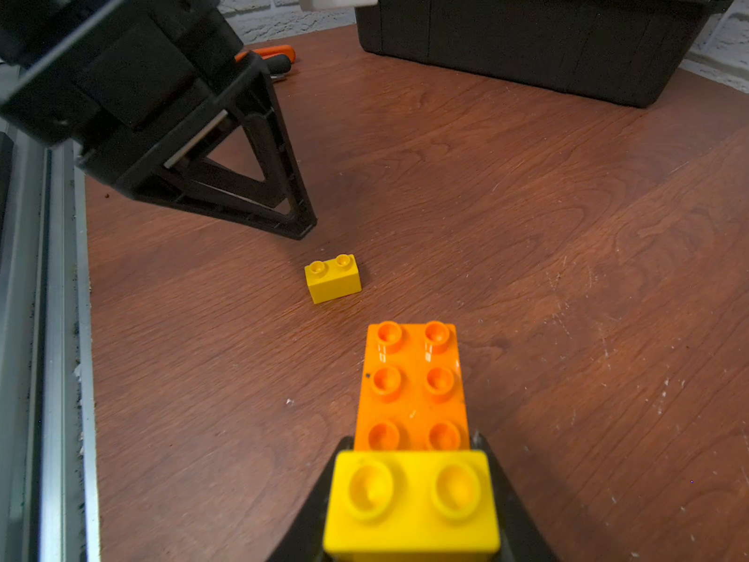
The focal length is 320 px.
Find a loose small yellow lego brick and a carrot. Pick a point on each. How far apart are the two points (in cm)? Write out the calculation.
Loose small yellow lego brick: pixel (332, 278), depth ≈ 18.6 cm
Carrot: pixel (412, 384), depth ≈ 8.9 cm
Gap in the image plane ≈ 5.5 cm
Depth gap = 18.6 - 8.9 = 9.7 cm
Total distance = √(gap in the image plane² + depth gap²) = √(5.5² + 9.7²) = 11.2 cm
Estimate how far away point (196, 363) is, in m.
0.17
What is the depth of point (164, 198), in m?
0.14
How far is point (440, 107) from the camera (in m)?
0.34
